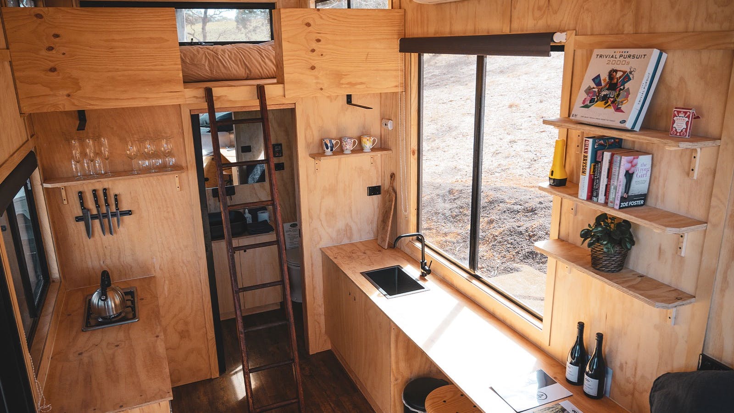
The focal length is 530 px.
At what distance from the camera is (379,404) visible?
3.55m

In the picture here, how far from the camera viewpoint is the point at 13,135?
2.68 m

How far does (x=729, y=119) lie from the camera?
1.73m

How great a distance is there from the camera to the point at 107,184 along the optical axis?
11.7ft

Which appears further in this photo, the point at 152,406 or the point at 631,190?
the point at 152,406

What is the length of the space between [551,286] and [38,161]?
312cm

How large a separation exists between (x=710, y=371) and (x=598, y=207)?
655 millimetres

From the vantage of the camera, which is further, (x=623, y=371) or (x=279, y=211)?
(x=279, y=211)

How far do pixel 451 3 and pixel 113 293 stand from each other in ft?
8.65

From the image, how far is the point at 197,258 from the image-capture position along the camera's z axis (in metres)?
3.91

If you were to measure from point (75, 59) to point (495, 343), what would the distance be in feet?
9.06

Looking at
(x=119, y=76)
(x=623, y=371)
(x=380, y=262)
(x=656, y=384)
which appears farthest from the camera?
(x=380, y=262)

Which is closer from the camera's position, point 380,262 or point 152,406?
point 152,406

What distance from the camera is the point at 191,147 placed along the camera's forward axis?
3.71 meters

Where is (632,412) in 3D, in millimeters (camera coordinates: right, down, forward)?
(1128, 875, 2268)

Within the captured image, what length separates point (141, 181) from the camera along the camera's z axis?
3.63 metres

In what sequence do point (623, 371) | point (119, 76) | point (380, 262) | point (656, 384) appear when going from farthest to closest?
1. point (380, 262)
2. point (119, 76)
3. point (623, 371)
4. point (656, 384)

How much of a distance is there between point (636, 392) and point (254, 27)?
14.4 ft

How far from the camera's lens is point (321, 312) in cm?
440

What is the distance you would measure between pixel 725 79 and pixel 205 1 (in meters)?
4.32

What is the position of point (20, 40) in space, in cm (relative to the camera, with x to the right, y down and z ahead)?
(-183, -87, 281)

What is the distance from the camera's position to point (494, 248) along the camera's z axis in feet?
10.4

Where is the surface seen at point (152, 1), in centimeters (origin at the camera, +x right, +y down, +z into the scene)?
(-190, -182, 473)
